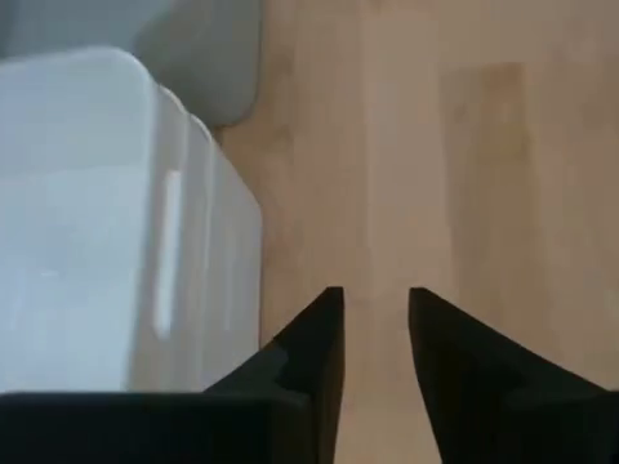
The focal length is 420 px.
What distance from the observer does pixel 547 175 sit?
0.747ft

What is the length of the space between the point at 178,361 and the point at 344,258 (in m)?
0.113

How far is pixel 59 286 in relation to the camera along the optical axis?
0.867 feet

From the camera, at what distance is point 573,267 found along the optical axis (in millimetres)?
213

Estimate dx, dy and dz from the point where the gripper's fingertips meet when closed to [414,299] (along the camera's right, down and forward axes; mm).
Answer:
(7, -4, -9)

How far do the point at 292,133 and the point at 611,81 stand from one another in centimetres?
19.4

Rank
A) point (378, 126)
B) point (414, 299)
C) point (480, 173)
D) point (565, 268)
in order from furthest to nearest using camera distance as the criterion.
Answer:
1. point (378, 126)
2. point (480, 173)
3. point (565, 268)
4. point (414, 299)

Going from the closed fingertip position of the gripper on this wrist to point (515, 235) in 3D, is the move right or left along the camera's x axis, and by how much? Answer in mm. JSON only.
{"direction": "right", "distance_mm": 97}

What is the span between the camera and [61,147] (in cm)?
24.1

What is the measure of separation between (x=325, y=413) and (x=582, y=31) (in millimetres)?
281

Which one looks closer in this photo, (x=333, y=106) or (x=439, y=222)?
(x=439, y=222)

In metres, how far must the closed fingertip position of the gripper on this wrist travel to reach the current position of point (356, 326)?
0.132

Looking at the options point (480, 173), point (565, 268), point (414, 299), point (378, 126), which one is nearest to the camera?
point (414, 299)

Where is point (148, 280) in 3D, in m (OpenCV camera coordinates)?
(-0.055, 0.017, 0.148)

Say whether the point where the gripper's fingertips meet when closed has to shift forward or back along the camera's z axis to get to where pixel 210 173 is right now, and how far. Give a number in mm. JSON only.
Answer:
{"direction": "forward", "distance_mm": 92}

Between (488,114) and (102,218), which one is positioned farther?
(102,218)

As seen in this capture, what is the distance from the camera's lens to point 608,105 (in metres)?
0.228

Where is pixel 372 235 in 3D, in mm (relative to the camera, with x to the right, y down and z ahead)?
(37, 2, 246)

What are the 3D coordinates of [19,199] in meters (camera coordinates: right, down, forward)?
(-0.182, -0.021, 0.275)

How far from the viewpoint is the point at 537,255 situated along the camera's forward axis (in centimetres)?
21.9

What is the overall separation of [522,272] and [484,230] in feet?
0.101

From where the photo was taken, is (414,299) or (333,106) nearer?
(414,299)

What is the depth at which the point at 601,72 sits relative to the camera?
23.3cm

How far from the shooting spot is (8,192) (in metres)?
0.276

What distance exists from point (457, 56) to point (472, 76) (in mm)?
18

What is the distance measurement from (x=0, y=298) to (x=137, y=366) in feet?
0.582

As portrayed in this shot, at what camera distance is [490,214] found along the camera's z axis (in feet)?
0.757
